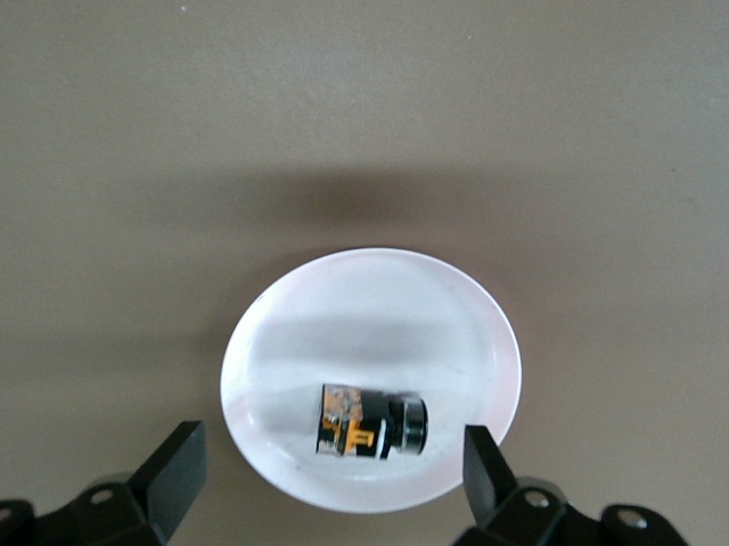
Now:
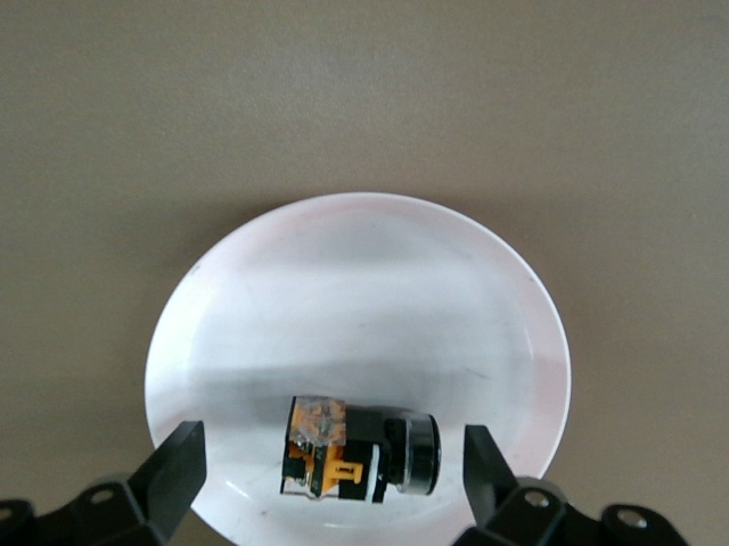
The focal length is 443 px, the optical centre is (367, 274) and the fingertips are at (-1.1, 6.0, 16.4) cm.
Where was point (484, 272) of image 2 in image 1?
[462, 300]
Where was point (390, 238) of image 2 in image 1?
[396, 275]
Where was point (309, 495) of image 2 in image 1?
[335, 453]
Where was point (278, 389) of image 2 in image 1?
[311, 378]
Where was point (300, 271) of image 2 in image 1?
[330, 296]
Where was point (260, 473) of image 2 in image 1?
[297, 438]
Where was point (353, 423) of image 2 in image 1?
[367, 404]
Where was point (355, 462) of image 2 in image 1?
[369, 431]
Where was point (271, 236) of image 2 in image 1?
[311, 273]
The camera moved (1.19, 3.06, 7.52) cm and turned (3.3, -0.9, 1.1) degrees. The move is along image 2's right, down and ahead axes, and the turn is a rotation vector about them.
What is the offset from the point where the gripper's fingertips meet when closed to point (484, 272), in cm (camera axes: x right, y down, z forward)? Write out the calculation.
Same point in image 1: (462, 300)
Lens distortion: small
Corrected for the turn = (462, 300) rotated by (-3.3, 0.9, -1.1) degrees = (471, 324)
Disparity in y = 324 - 272 = 52 px
Pixels from centre = 324 - 274 = 50 px
Depth = (focal length * move down - pixels from centre * move ahead) / disparity = (443 * 3.06 - 50 * 7.52) / 52 = (1355.58 - 376) / 52 = 979.58 / 52 = 18.8 cm
Right of the camera = (x - centre x) * depth / focal length = (484 - 367) * 18.8 / 443 = 5.0 cm
Down from the camera = (y - centre y) * depth / focal length = (272 - 274) * 18.8 / 443 = -0.1 cm
Offset = (right, down, depth) - fingertips = (5.0, -0.1, 18.8) - (-1.1, 6.0, 16.4) = (6.1, -6.1, 2.4) cm
Would closing now pinch that exact spot? no
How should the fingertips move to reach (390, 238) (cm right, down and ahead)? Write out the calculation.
Same point in image 1: (396, 275)
Lens distortion: small
Corrected for the turn = (396, 275) rotated by (-3.3, 0.9, -1.1) degrees = (403, 300)
Disparity in y = 300 - 238 = 62 px
Pixels from centre = 300 - 274 = 26 px
Depth = (focal length * move down - pixels from centre * move ahead) / disparity = (443 * 3.06 - 26 * 7.52) / 62 = (1355.58 - 195.52) / 62 = 1160.06 / 62 = 18.7 cm
Right of the camera = (x - centre x) * depth / focal length = (390 - 367) * 18.7 / 443 = 1.0 cm
Down from the camera = (y - centre y) * depth / focal length = (238 - 274) * 18.7 / 443 = -1.5 cm
Offset = (right, down, depth) - fingertips = (1.0, -1.5, 18.7) - (-1.1, 6.0, 16.4) = (2.1, -7.5, 2.3) cm
Would closing now pinch that exact spot? no
